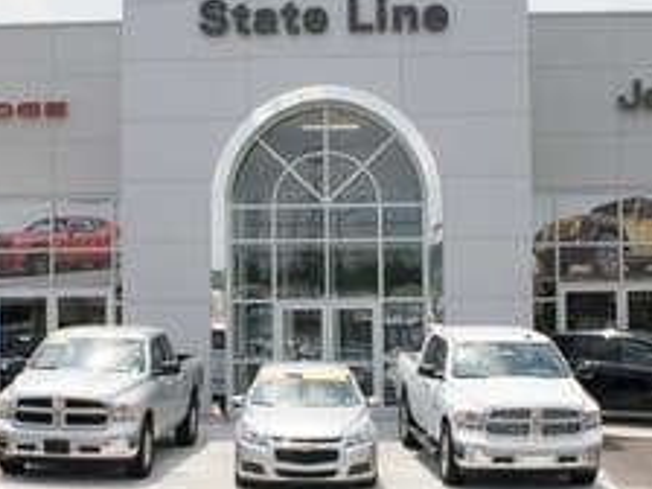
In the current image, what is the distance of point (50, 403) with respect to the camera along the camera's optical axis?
661 inches

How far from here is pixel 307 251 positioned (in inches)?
1011

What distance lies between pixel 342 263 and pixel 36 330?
25.2 ft

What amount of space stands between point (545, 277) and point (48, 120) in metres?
11.7

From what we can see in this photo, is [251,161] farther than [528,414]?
Yes

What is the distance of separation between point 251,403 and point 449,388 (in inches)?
106

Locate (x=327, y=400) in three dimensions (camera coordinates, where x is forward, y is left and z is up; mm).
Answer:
(17282, -21, -2102)

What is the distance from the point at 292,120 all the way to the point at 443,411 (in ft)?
33.5

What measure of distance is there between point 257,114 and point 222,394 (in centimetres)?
550

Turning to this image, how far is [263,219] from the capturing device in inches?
1014

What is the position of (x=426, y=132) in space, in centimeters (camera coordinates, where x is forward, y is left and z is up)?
(2536, -199, 222)

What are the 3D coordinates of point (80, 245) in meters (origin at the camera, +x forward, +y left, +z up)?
(28.85, 5.53, -0.04)

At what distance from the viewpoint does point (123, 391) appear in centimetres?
1717

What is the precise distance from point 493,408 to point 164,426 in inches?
201

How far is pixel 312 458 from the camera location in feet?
52.4

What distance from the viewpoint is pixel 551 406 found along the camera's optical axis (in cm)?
1643

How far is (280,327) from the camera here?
84.3ft

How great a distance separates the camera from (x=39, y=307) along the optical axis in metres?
28.9

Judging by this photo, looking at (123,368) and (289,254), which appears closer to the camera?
(123,368)

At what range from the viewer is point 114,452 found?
16.7 metres

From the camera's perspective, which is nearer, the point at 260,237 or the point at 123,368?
the point at 123,368
